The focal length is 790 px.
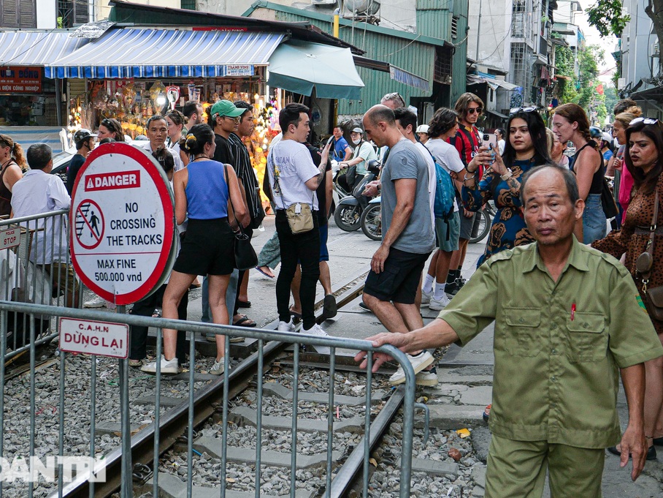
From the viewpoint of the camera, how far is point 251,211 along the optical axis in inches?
289

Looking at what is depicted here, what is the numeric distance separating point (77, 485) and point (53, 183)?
4.06m

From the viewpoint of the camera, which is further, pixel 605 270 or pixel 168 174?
pixel 168 174

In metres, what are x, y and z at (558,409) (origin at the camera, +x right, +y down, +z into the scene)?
(0.82, 0.57, 2.83)

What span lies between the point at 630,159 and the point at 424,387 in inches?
93.0

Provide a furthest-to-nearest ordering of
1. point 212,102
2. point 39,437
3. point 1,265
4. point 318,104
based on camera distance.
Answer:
point 318,104 → point 212,102 → point 1,265 → point 39,437

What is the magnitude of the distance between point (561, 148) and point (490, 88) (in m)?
29.5

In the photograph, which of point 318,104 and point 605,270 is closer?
point 605,270

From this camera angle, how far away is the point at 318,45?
16990 mm

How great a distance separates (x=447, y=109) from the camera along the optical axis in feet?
26.1

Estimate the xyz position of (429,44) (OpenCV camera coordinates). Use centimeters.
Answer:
(341, -707, 2744)

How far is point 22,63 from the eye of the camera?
16.2 meters

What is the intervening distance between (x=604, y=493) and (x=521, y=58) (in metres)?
45.7

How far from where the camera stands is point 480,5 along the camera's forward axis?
3902cm

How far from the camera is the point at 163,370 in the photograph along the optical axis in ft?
20.7

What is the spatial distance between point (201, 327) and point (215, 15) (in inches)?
581

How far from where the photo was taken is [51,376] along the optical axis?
6.56 m

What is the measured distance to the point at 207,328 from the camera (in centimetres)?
296

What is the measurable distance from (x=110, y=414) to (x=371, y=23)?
24060 mm

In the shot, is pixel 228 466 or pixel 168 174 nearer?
pixel 228 466

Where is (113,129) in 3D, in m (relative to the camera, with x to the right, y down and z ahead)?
(-2.47, -1.36, 9.02)

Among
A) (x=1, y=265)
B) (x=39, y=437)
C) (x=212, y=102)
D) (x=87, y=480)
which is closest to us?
(x=87, y=480)

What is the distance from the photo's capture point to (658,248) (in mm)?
4586
